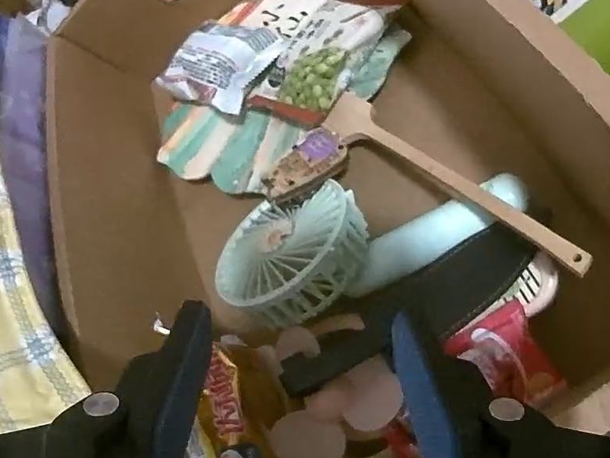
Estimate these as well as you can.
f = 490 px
How wide is the handheld fan, for grasping purposes (cm)?
Answer: 7.9
At what distance from the camera does the handheld fan appear (cm)?
Answer: 23.2
